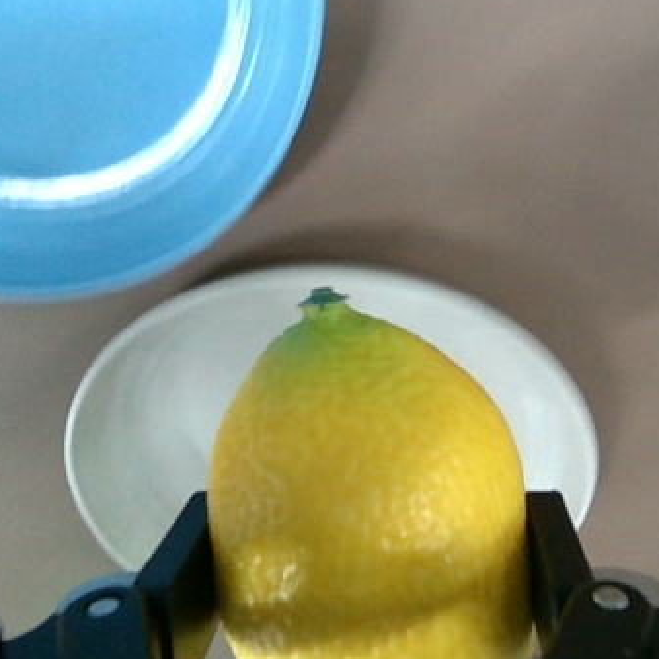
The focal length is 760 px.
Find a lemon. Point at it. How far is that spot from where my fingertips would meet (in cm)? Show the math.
Where the fingertips would meet: pixel (378, 519), depth ≈ 16.4 cm
Lemon: pixel (369, 496), depth ≈ 11.7 cm
Ahead = object depth - fingertip depth = 11.7 - 16.4 = -4.7 cm
Right of the fingertips ≈ 0.2 cm
Down from the fingertips ≈ -2.1 cm
Total distance = √(ahead² + right² + down²) = √((-4.7)² + 0.2² + (-2.1)²) = 5.2 cm
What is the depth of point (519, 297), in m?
0.27
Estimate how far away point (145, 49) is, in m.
0.21
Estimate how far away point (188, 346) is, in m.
0.27
